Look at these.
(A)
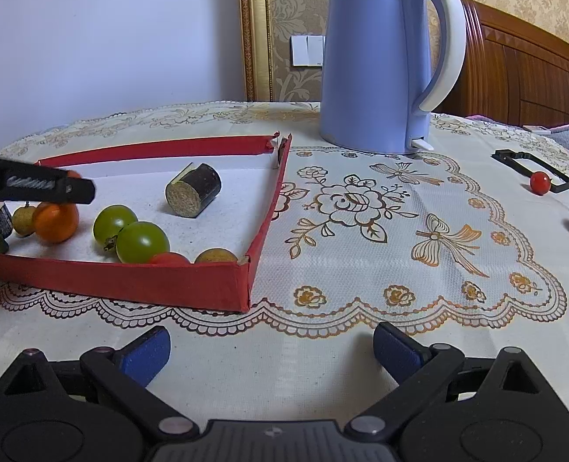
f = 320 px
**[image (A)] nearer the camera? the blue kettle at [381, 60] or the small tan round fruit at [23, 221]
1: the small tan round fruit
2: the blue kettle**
1

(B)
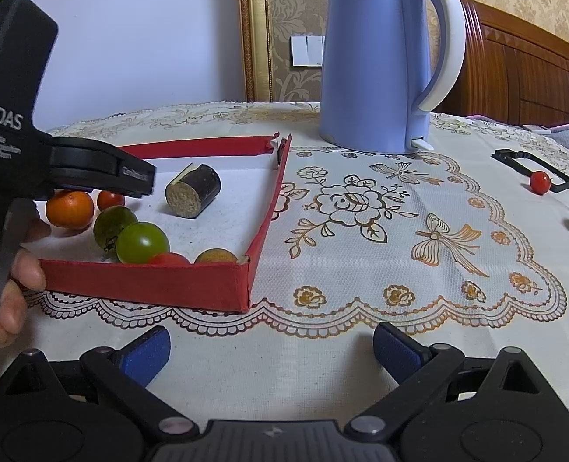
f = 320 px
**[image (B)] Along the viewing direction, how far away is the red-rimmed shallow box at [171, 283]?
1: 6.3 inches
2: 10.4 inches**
1

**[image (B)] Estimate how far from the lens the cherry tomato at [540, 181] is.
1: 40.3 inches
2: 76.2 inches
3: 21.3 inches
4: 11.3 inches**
4

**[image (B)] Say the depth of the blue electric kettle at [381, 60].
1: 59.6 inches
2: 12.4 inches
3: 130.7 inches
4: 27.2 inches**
2

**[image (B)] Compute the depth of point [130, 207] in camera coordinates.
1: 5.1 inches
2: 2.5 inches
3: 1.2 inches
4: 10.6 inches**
4

